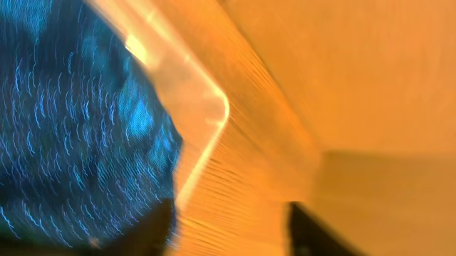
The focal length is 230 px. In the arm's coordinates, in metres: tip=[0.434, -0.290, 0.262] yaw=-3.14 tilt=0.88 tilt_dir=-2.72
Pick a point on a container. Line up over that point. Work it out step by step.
Container: at (194, 99)
Spot straight below the gripper: (60, 133)
Error right in the image ≈ 0.202 m
Error up in the image ≈ 0.040 m
Image right, in the arm's axes = (cos(yaw), sin(yaw)) = (cos(-3.14), sin(-3.14)) = (-1.000, -0.002)
Image up, in the arm's axes = (-sin(yaw), cos(yaw)) = (0.002, -1.000)
Move = error right × image right + error up × image up = 0.202 × (-1.000, -0.002) + 0.040 × (0.002, -1.000) = (-0.202, -0.040) m
Target = tip + move = (0.434, -0.290) + (-0.202, -0.040) = (0.232, -0.330) m
Distance to move = √((-0.202)² + (-0.040)²) = 0.206 m
Lined up already (within 0.02 m)? 0.206 ≥ 0.02, so no
